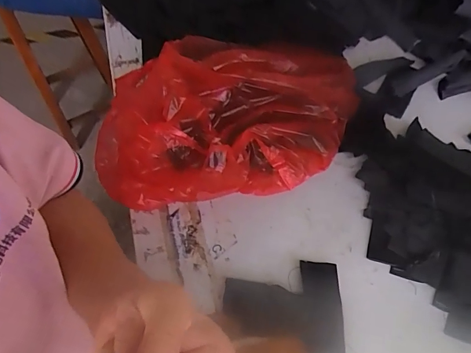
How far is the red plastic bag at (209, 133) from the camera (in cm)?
51.6
